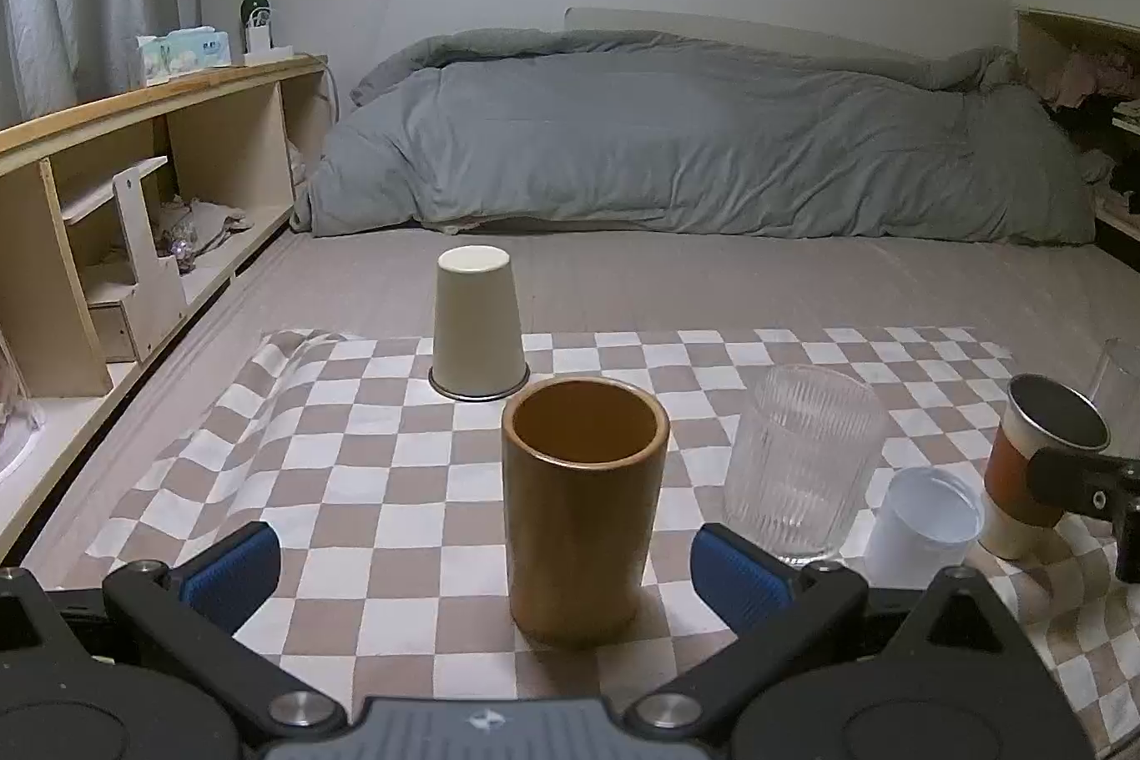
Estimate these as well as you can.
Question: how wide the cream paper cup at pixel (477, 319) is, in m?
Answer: 0.07 metres

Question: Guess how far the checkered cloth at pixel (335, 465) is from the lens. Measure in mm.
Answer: 422 millimetres

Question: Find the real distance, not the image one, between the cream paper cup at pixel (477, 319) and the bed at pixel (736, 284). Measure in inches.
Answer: 22 inches

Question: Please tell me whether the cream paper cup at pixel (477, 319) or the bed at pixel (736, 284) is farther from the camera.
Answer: The bed

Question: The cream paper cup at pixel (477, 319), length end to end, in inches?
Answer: 5 inches

